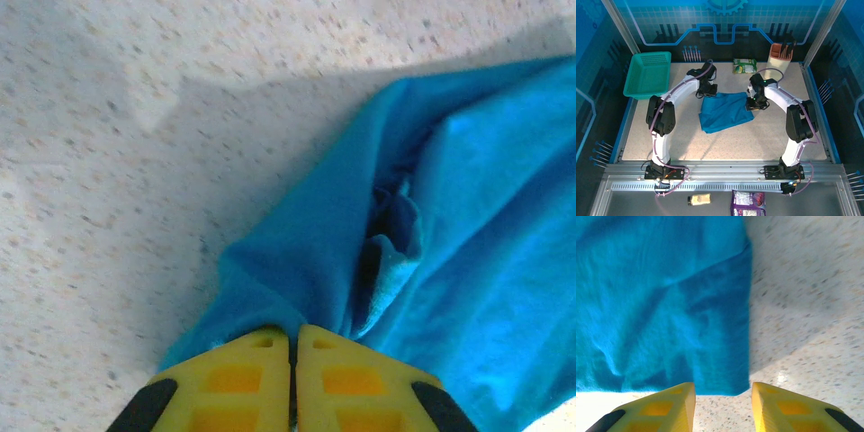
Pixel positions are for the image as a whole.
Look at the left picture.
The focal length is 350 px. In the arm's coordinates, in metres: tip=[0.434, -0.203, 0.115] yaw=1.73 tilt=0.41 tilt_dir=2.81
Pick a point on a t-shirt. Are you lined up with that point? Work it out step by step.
T-shirt: pixel (486, 225)
Going straight down, the gripper lands at: (267, 282)
Offset right in the image ~ 0.131 m
Offset up in the image ~ 0.016 m
Image right, in the arm's axes = (cos(yaw), sin(yaw)) = (cos(1.73), sin(1.73)) = (-0.159, 0.987)
Image up, in the arm's axes = (-sin(yaw), cos(yaw)) = (-0.987, -0.159)
Move = offset right * image right + offset up * image up = 0.131 * (-0.159, 0.987) + 0.016 * (-0.987, -0.159) = (-0.037, 0.127) m
Goal = tip + move = (0.434, -0.203) + (-0.037, 0.127) = (0.397, -0.076) m
Distance to move = sqrt((-0.037)**2 + 0.127**2) = 0.132 m
Lined up (within 0.02 m)? 0.132 >= 0.02, so no
